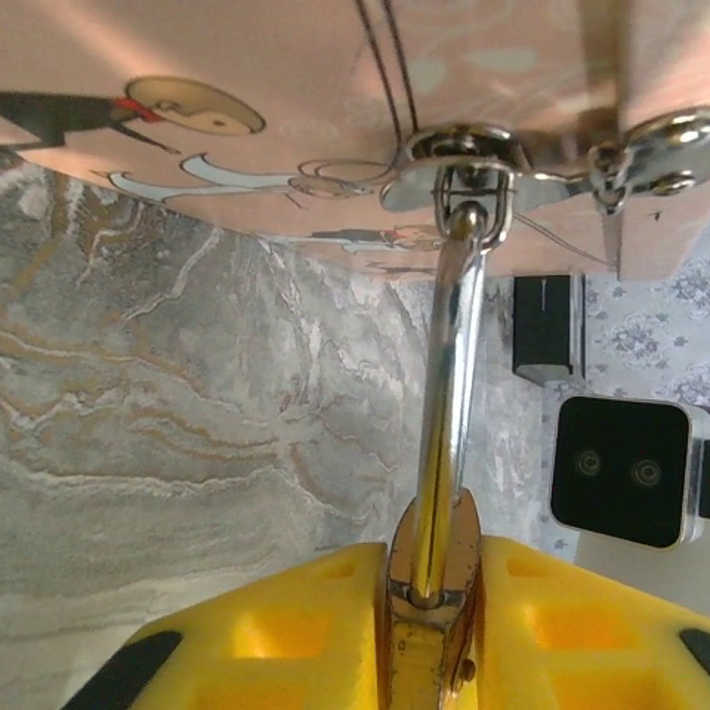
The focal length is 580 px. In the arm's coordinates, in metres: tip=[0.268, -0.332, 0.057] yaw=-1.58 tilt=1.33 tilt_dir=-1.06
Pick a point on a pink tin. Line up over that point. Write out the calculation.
Pink tin: pixel (308, 88)
Going straight down, the gripper lands at: (203, 553)
Error right in the picture ≈ -0.045 m, after correcting for the viewing angle (in raw pixels, the point is right of the landing spot)
Error up in the picture ≈ 0.058 m
Picture right, in the arm's axes = (cos(yaw), sin(yaw)) = (cos(-1.58), sin(-1.58)) = (-0.009, -1.000)
Picture up, in the arm's axes = (-sin(yaw), cos(yaw)) = (1.000, -0.009)
Move = error right * picture right + error up * picture up = -0.045 * (-0.009, -1.000) + 0.058 * (1.000, -0.009) = (0.058, 0.044) m
Goal = tip + move = (0.268, -0.332) + (0.058, 0.044) = (0.326, -0.288) m
Length of the move = sqrt(0.058^2 + 0.044^2) = 0.073 m
Lined up before moving (within 0.02 m)? 0.073 >= 0.02, so no
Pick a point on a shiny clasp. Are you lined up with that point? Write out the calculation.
Shiny clasp: pixel (456, 161)
Going straight down, the gripper lands at: (203, 553)
Error right in the picture ≈ -0.031 m, after correcting for the viewing angle (in raw pixels, the point is right of the landing spot)
Error up in the picture ≈ 0.055 m
Picture right, in the arm's axes = (cos(yaw), sin(yaw)) = (cos(-1.58), sin(-1.58)) = (-0.009, -1.000)
Picture up, in the arm's axes = (-sin(yaw), cos(yaw)) = (1.000, -0.009)
Move = error right * picture right + error up * picture up = -0.031 * (-0.009, -1.000) + 0.055 * (1.000, -0.009) = (0.055, 0.031) m
Goal = tip + move = (0.268, -0.332) + (0.055, 0.031) = (0.323, -0.301) m
Length of the move = sqrt(0.055^2 + 0.031^2) = 0.063 m
Lined up (within 0.02 m)? 0.063 >= 0.02, so no
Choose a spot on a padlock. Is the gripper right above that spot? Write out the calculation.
Padlock: pixel (440, 443)
Going straight down, the gripper lands at: (203, 553)
Error right in the picture ≈ -0.024 m, after correcting for the viewing angle (in raw pixels, the point is right of the landing spot)
Error up in the picture ≈ 0.024 m
Picture right, in the arm's axes = (cos(yaw), sin(yaw)) = (cos(-1.58), sin(-1.58)) = (-0.009, -1.000)
Picture up, in the arm's axes = (-sin(yaw), cos(yaw)) = (1.000, -0.009)
Move = error right * picture right + error up * picture up = -0.024 * (-0.009, -1.000) + 0.024 * (1.000, -0.009) = (0.024, 0.024) m
Goal = tip + move = (0.268, -0.332) + (0.024, 0.024) = (0.292, -0.308) m
Length of the move = sqrt(0.024^2 + 0.024^2) = 0.034 m
Lined up (within 0.02 m)? 0.034 >= 0.02, so no
